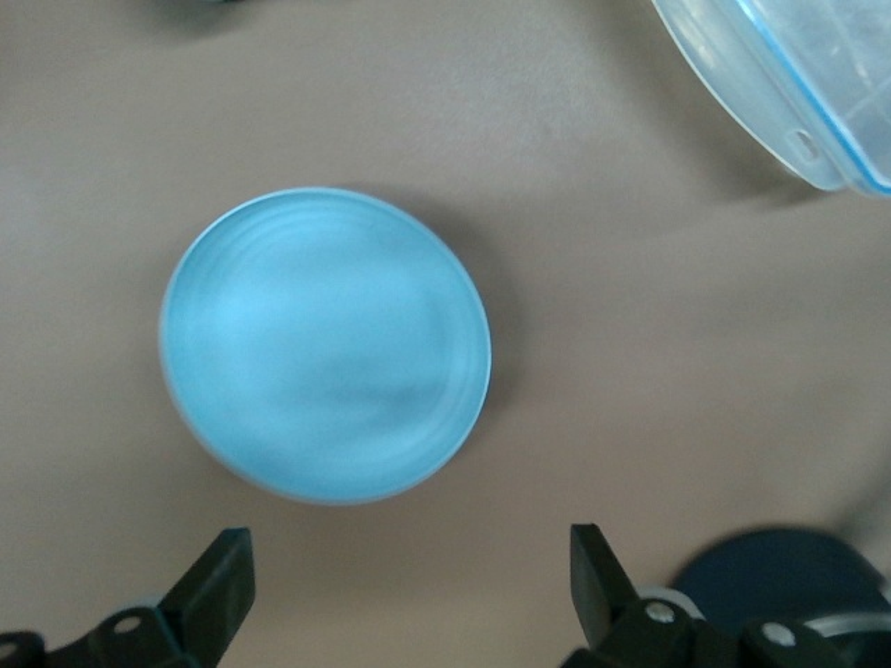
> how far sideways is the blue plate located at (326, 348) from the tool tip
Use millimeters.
left 64
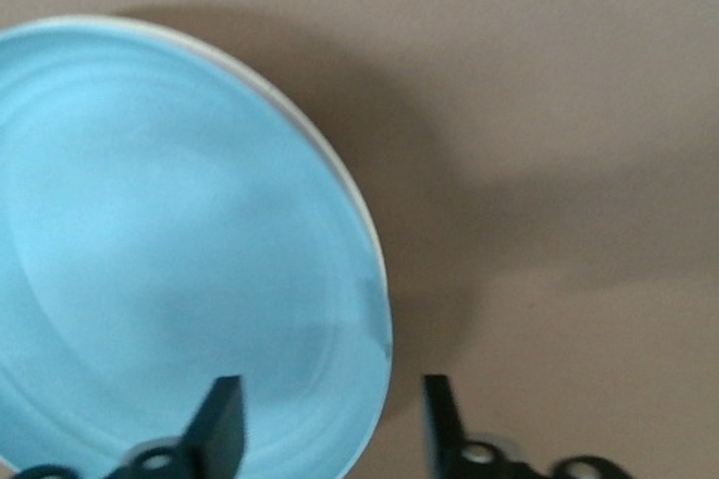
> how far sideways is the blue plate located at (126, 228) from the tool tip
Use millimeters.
left 78
